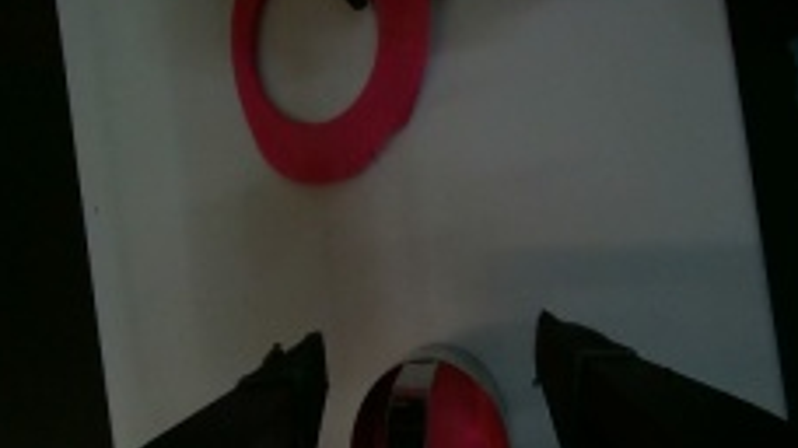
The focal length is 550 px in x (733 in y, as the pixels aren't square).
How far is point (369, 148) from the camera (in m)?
0.197
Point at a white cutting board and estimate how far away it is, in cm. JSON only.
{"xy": [572, 145], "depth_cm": 18.5}
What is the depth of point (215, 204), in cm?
21.2
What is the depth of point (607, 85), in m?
0.183
